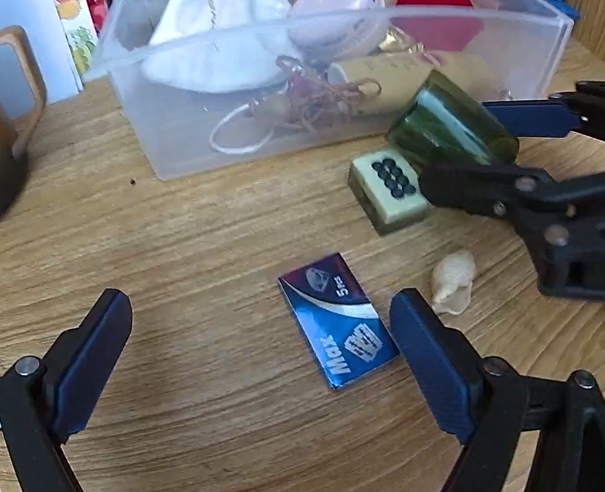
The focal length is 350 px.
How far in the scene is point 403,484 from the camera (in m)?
0.10

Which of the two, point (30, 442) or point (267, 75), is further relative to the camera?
point (267, 75)

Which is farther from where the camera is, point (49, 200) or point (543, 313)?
point (49, 200)

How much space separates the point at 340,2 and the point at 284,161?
0.10 meters

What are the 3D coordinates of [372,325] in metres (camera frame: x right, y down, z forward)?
(0.025, 0.028, 0.122)

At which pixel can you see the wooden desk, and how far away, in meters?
(204, 429), 0.108 meters

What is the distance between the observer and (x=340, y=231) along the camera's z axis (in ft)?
0.49

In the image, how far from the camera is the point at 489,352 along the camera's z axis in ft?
0.40

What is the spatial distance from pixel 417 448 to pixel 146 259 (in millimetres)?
131

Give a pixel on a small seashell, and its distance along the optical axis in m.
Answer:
[454,283], 0.123 m

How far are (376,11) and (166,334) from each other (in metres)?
0.15

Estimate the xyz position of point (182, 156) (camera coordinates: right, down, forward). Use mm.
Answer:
(-55, -41, 153)

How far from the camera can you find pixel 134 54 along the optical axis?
0.10 m

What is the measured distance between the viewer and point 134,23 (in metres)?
0.15

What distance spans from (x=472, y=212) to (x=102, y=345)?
4.95 inches

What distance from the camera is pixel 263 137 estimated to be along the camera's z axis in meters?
0.16

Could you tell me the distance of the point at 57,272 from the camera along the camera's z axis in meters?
0.13

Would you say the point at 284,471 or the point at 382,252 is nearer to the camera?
the point at 284,471

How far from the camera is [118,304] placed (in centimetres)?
9.8
